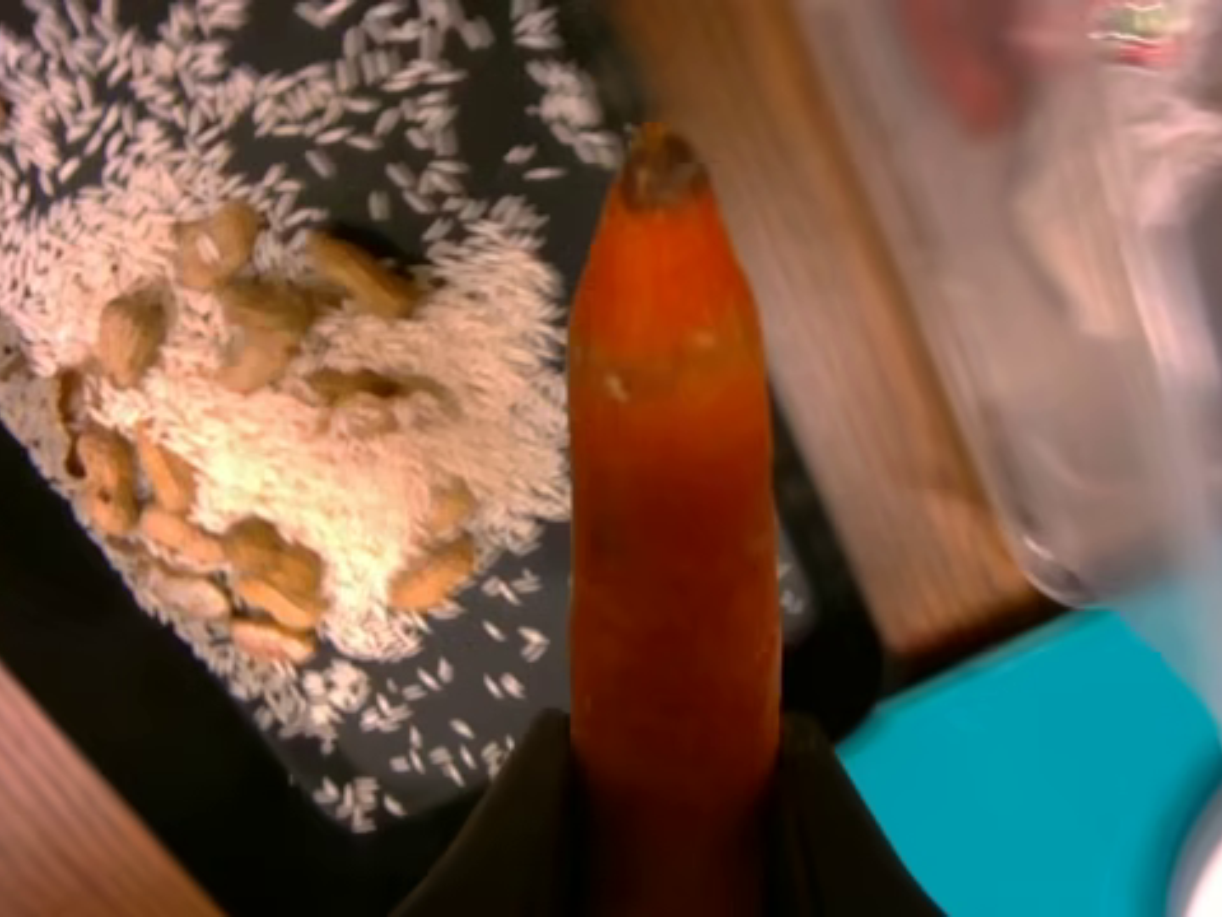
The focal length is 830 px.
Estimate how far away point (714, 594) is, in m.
0.076
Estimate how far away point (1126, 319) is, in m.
0.228
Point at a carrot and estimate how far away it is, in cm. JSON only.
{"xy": [675, 612], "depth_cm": 7.5}
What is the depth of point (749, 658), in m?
0.078
